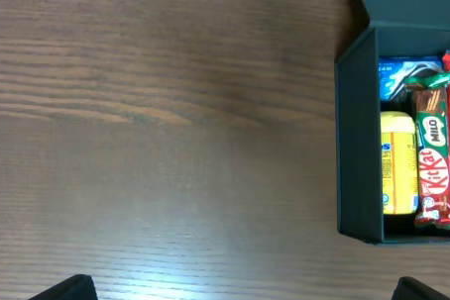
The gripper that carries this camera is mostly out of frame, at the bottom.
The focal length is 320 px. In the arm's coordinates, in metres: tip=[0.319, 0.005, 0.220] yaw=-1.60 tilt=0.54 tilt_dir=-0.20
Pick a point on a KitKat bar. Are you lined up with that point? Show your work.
KitKat bar: pixel (432, 163)
Spot straight below the gripper: (216, 230)
Error right in the picture ~ 0.186 m
Error up in the picture ~ 0.062 m
Picture right, in the arm's axes = (cos(yaw), sin(yaw)) = (cos(-1.60), sin(-1.60)) = (-0.029, -1.000)
Picture up, in the arm's axes = (-sin(yaw), cos(yaw)) = (1.000, -0.029)
Move = error right * picture right + error up * picture up = 0.186 * (-0.029, -1.000) + 0.062 * (1.000, -0.029) = (0.057, -0.188) m
Goal = tip + move = (0.319, 0.005) + (0.057, -0.188) = (0.376, -0.183) m
Distance to move = sqrt(0.057**2 + (-0.188)**2) = 0.196 m
Lined up (within 0.02 m)? 0.196 >= 0.02, so no
